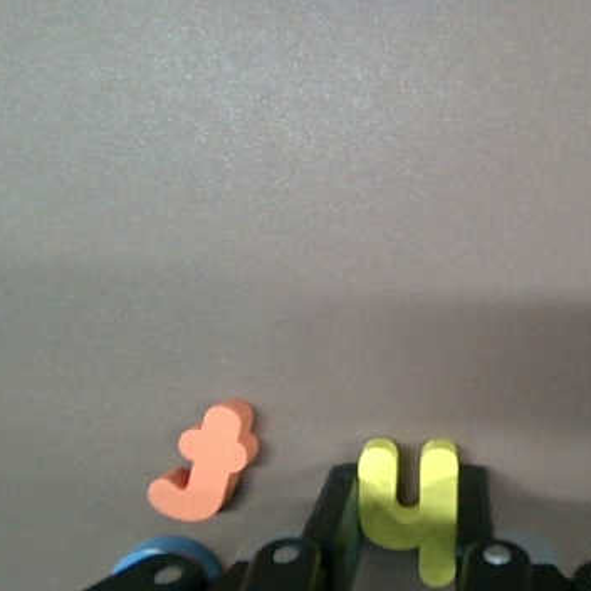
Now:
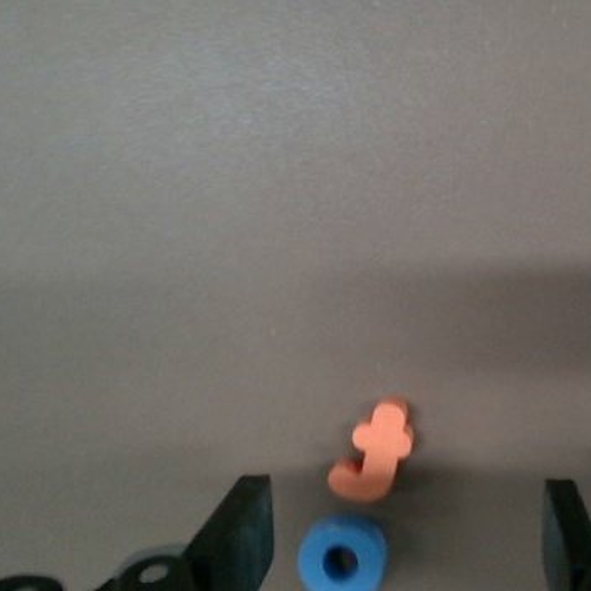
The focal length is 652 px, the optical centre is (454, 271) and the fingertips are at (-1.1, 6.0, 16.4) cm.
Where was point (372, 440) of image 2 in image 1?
[201, 449]
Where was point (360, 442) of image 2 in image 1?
[186, 449]
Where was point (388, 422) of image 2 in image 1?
[222, 428]
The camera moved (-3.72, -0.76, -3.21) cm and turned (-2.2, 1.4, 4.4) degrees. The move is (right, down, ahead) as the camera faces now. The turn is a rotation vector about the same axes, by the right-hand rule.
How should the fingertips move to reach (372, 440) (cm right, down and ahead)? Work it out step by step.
Match in image 1: (201, 449)
Lens distortion: small
With the camera's turn undone = (201, 449) rotated by (2.2, -1.4, -4.4) degrees = (199, 443)
Parallax in x = 199 - 372 = -173 px
Pixels from centre = 199 - 454 = -255 px
Depth = (focal length * move right - pixels from centre * move ahead) / parallax = (652 * (-3.72) - (-255) * (-3.21)) / (-173) = (-2425.44 - 818.55) / (-173) = -3243.99 / (-173) = 18.8 cm
Right of the camera = (x - centre x) * depth / focal length = (372 - 454) * 18.8 / 652 = -2.4 cm
Down from the camera = (y - centre y) * depth / focal length = (440 - 271) * 18.8 / 652 = 4.9 cm
Offset = (right, down, depth) - fingertips = (-2.4, 4.9, 18.8) - (-1.1, 6.0, 16.4) = (-1.3, -1.1, 2.4) cm
If I closed now, would that point be between the fingertips? no
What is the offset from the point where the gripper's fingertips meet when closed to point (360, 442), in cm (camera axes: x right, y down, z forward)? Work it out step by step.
Match in image 1: (186, 449)
Lens distortion: small
With the camera's turn undone = (186, 449) rotated by (2.2, -1.4, -4.4) degrees = (184, 445)
Parallax in x = 184 - 360 = -176 px
Pixels from centre = 184 - 454 = -270 px
Depth = (focal length * move right - pixels from centre * move ahead) / parallax = (652 * (-3.72) - (-270) * (-3.21)) / (-176) = (-2425.44 - 866.7) / (-176) = -3292.14 / (-176) = 18.7 cm
Right of the camera = (x - centre x) * depth / focal length = (360 - 454) * 18.7 / 652 = -2.7 cm
Down from the camera = (y - centre y) * depth / focal length = (442 - 271) * 18.7 / 652 = 4.9 cm
Offset = (right, down, depth) - fingertips = (-2.7, 4.9, 18.7) - (-1.1, 6.0, 16.4) = (-1.6, -1.1, 2.3) cm
If I closed now, would that point be between the fingertips? no
